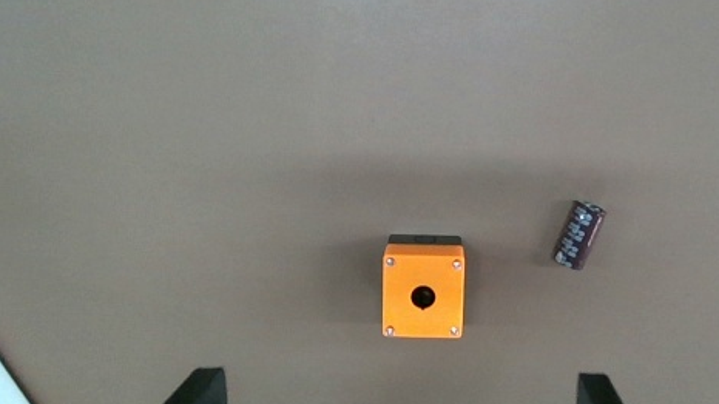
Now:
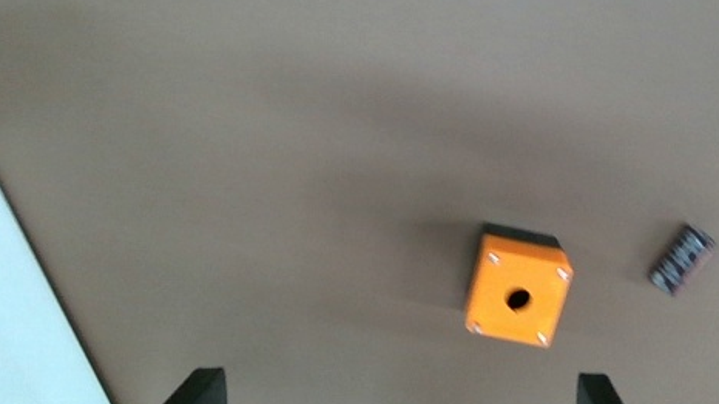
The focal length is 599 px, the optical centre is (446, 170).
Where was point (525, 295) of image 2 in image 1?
[428, 291]
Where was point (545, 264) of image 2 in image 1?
[441, 259]
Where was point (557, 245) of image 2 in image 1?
[458, 243]
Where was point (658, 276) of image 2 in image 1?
[560, 255]
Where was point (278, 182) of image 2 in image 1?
[195, 233]
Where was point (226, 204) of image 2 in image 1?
[153, 261]
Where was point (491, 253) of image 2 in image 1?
[389, 258]
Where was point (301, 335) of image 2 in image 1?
[246, 374]
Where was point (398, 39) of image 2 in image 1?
[274, 83]
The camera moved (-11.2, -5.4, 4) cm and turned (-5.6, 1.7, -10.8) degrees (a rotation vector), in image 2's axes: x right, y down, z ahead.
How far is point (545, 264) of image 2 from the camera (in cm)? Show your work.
Same point in image 1: (441, 259)
Lens distortion: small
Without the rotation = (441, 259) rotated by (5.6, -1.7, 10.8) degrees = (412, 196)
Disparity in x = 412 - 545 = -133 px
Pixels from centre = 412 - 446 = -34 px
Depth = (focal length * move right - pixels from centre * move ahead) / disparity = (599 * (-11.2) - (-34) * 4) / (-133) = (-6708.8 - (-136)) / (-133) = -6572.8 / (-133) = 49.4 cm
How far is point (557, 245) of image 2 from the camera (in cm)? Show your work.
Same point in image 1: (458, 243)
Lens distortion: small
Without the rotation = (458, 243) rotated by (5.6, -1.7, 10.8) degrees = (432, 184)
Disparity in x = 432 - 557 = -125 px
Pixels from centre = 432 - 446 = -14 px
Depth = (focal length * move right - pixels from centre * move ahead) / disparity = (599 * (-11.2) - (-14) * 4) / (-125) = (-6708.8 - (-56)) / (-125) = -6652.8 / (-125) = 53.2 cm
